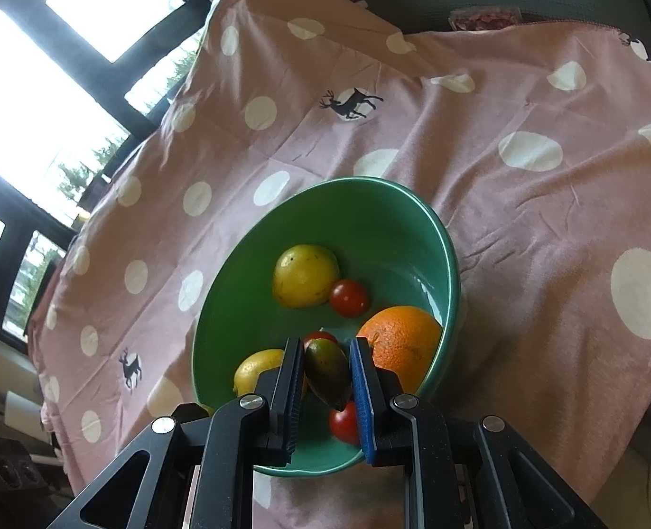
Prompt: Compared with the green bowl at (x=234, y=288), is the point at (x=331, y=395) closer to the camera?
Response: yes

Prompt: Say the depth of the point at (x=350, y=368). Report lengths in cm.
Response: roughly 11.6 cm

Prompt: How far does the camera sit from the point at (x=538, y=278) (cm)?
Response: roughly 16.3 cm

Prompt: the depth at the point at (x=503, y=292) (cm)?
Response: roughly 17.4 cm

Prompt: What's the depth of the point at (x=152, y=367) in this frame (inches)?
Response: roughly 14.9 in

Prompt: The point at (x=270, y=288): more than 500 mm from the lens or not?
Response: no

